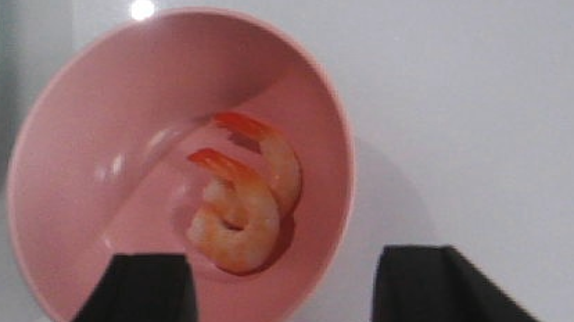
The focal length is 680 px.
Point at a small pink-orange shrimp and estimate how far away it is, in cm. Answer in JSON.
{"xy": [286, 175], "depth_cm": 28.7}
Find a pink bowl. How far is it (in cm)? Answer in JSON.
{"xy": [103, 182], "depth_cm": 30.0}
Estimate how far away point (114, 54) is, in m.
0.28
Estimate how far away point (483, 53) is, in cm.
30.4
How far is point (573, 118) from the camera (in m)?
0.29
